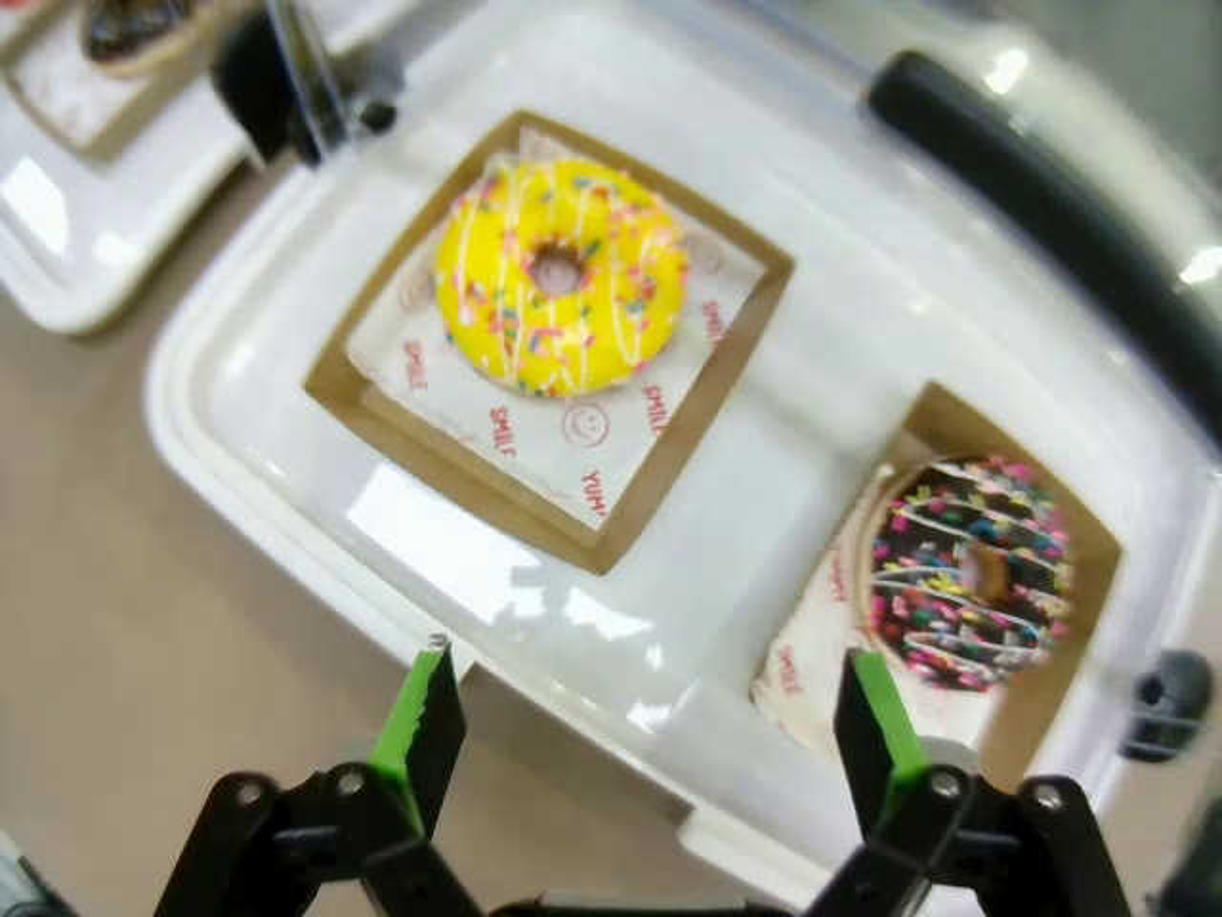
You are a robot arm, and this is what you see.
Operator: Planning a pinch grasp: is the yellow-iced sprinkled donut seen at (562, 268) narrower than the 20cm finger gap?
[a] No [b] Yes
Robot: b
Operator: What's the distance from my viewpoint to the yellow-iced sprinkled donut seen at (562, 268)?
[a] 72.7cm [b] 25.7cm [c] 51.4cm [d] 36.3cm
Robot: b
